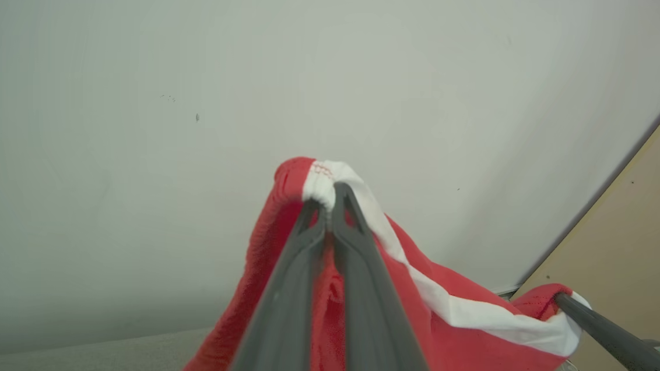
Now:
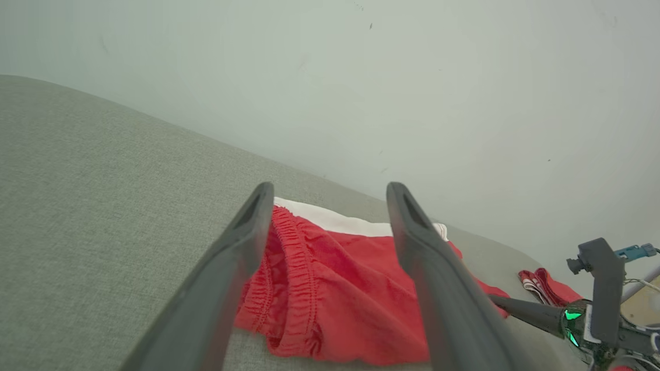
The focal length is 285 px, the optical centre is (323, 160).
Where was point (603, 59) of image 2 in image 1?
[527, 101]
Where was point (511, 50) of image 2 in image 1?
[427, 118]
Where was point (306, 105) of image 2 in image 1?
[174, 240]
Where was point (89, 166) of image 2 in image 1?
out of view
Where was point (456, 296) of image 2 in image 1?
on the gripper
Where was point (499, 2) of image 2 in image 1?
[405, 69]
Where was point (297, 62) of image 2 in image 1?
[141, 198]
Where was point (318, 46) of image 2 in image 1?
[166, 174]
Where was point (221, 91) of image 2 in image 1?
[37, 259]
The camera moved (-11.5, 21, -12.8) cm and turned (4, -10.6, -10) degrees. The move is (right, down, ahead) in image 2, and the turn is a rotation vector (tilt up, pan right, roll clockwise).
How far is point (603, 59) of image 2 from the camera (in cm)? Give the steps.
Same point in image 1: (527, 101)
Lens distortion: too large to triangulate
Depth: about 56.3 cm
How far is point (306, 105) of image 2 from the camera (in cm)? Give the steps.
Same point in image 1: (174, 240)
Lens distortion: small
Without the rotation = (174, 240) rotated by (-4, 10.6, 10) degrees = (221, 233)
Disparity in y = 233 - 105 = 128 px
Pixels from centre = 233 - 160 = 73 px
Depth = (focal length * move down - pixels from centre * move ahead) / disparity = (285 * 21 - 73 * (-12.8)) / 128 = (5985 - (-934.4)) / 128 = 6919.4 / 128 = 54.1 cm
